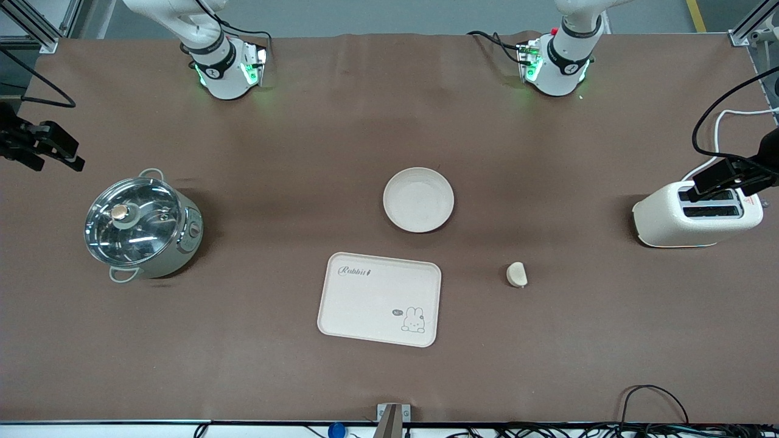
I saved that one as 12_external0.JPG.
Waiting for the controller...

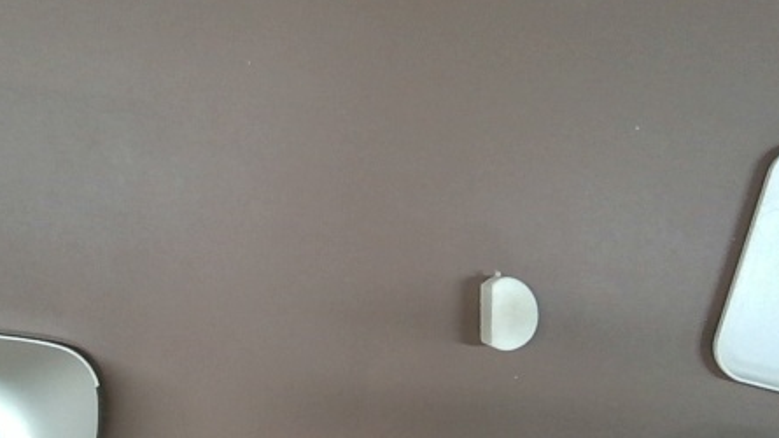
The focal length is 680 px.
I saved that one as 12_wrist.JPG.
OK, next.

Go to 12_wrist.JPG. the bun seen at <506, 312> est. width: 5.1 cm
